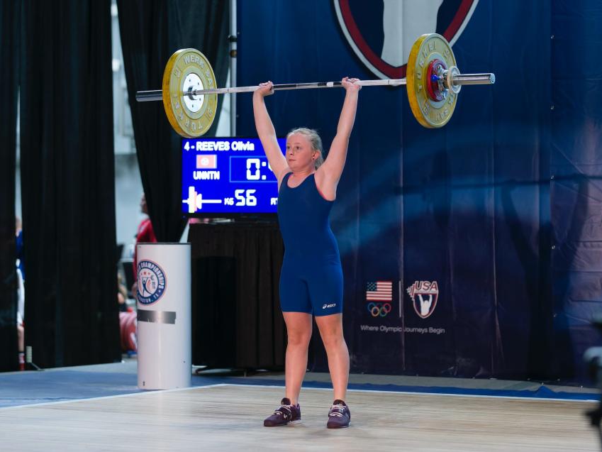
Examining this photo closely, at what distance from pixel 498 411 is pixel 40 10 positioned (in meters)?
5.23

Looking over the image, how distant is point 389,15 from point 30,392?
315 cm

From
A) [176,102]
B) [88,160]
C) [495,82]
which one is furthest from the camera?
[88,160]

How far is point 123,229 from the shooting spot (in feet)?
69.7

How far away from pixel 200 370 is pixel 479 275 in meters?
2.03

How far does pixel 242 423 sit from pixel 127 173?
14.6 metres

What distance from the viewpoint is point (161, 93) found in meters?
8.66

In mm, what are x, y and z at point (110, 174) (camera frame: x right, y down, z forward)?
(-1323, -360, 12062)

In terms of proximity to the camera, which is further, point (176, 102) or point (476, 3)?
point (476, 3)

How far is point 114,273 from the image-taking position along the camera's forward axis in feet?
39.7

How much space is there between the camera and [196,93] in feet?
28.3

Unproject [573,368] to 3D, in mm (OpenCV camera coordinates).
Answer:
(1496, 781, 9486)

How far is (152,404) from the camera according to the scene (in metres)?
8.17

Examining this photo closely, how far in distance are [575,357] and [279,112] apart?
274 cm

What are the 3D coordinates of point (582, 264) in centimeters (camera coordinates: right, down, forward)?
(154, 21, 947)

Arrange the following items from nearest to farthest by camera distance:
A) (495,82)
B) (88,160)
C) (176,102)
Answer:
(176,102), (495,82), (88,160)

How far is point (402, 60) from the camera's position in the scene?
410 inches

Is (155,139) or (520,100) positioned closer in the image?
(520,100)

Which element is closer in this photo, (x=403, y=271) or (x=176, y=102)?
(x=176, y=102)

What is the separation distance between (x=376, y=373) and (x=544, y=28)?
7.74 feet

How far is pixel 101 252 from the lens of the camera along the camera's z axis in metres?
12.0

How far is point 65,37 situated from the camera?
1176 cm

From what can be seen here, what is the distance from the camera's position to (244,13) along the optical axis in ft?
37.4
